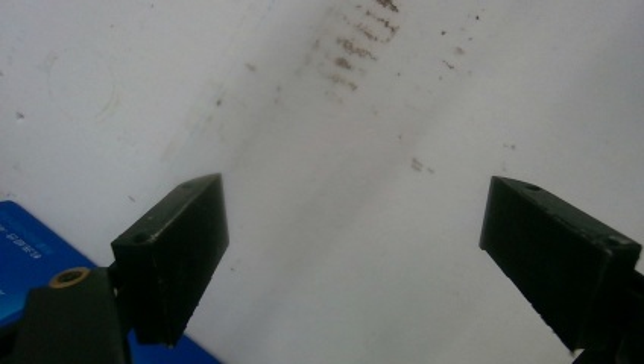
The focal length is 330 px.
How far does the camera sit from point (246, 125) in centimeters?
21.7 centimeters
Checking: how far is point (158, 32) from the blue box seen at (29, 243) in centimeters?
16.4 centimeters
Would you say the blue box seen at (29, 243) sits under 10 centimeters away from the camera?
nope
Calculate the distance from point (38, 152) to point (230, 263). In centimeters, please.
16.0 centimeters
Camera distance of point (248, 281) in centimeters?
22.7 centimeters
